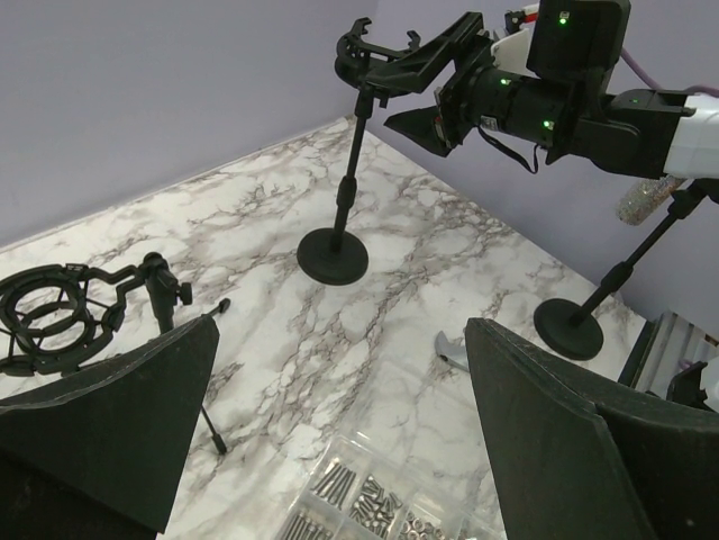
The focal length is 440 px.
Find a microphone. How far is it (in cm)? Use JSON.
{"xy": [645, 197], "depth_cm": 52.8}
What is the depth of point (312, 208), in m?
0.749
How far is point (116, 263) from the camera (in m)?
0.589
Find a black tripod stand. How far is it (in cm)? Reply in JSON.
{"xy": [567, 326], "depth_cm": 67.5}
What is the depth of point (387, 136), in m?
0.953
